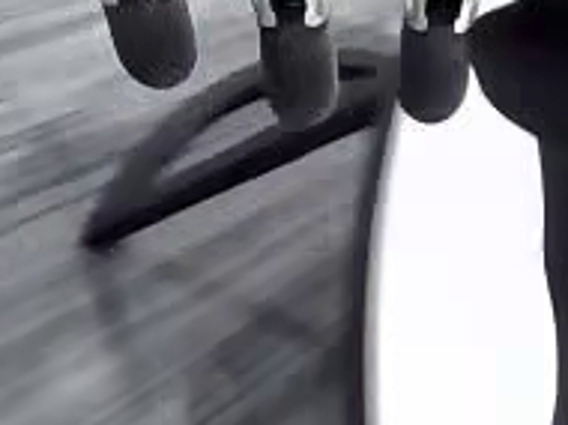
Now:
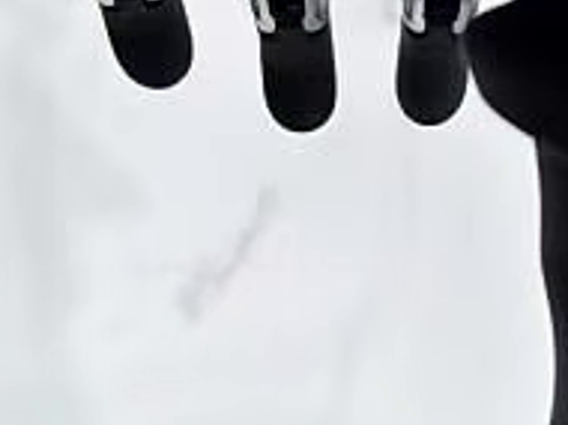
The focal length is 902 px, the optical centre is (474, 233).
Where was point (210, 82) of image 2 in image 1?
out of view
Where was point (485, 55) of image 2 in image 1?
on the gripper
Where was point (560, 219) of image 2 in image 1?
on the gripper
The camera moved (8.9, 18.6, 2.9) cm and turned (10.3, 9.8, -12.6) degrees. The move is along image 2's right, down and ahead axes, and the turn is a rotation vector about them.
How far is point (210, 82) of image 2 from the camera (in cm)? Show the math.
Match in image 1: out of view, so can't triangulate
Estimated depth ≈ 34.9 cm
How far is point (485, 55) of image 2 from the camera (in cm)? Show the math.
Match in image 1: it moves with the camera, so can't triangulate
Estimated depth ≈ 6.4 cm
